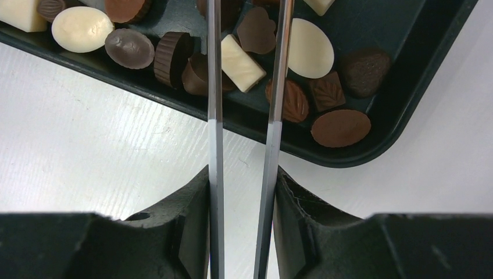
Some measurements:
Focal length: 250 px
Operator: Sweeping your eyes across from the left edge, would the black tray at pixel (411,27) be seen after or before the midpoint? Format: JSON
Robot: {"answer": "after"}
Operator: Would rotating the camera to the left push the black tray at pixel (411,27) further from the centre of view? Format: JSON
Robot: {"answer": "yes"}
